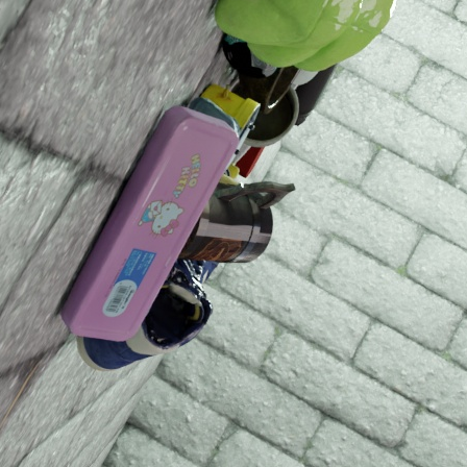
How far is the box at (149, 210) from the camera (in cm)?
82.7
